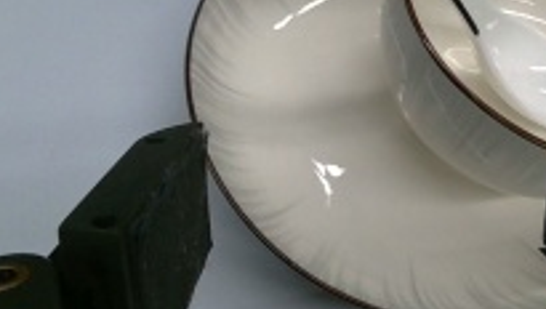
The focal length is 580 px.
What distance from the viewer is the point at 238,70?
224mm

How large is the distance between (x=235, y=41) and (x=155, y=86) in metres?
0.036

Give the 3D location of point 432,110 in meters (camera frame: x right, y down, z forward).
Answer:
(0.048, -0.013, 0.169)

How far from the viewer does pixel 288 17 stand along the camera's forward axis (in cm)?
24.3

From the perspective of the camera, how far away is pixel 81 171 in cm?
21.1

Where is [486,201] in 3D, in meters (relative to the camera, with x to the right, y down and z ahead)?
(0.082, 0.018, 0.215)

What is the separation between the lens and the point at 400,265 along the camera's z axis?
0.197m

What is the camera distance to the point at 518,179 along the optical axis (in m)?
0.169

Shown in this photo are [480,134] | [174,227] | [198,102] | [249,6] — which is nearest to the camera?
[174,227]

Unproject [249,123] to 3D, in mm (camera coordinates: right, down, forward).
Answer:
(-8, -11, 216)

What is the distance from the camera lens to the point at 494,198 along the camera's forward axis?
8.49 inches

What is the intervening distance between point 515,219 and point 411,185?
0.139 feet

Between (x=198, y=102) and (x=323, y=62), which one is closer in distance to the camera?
(x=198, y=102)

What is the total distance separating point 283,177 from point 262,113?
0.027 meters

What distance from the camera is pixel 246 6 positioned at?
0.759 ft

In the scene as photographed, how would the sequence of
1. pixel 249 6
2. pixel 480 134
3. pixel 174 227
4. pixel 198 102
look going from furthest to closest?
pixel 249 6, pixel 198 102, pixel 480 134, pixel 174 227

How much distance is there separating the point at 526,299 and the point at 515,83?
3.15 inches

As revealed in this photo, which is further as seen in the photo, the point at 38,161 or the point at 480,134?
the point at 38,161

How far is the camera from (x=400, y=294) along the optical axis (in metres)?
0.181

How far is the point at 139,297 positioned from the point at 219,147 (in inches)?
4.78

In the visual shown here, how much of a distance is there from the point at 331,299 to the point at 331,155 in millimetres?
53

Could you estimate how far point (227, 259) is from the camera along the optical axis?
0.202 metres

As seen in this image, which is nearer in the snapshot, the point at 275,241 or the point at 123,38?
the point at 275,241
